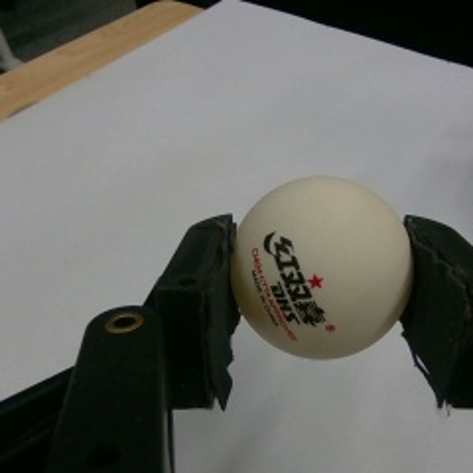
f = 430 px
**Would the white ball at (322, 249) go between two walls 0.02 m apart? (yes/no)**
no

